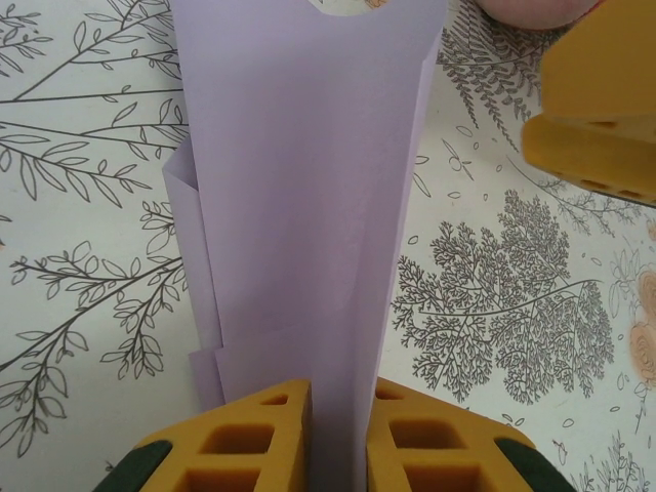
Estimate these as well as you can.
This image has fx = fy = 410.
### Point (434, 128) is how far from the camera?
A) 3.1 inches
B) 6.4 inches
B

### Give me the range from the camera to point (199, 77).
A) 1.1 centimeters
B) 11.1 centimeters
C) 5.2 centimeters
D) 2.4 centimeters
B

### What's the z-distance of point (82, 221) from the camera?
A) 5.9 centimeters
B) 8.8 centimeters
B

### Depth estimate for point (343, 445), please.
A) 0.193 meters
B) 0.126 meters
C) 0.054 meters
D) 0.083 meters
D

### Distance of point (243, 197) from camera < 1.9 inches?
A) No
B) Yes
A

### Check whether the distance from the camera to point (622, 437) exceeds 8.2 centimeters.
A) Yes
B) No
A

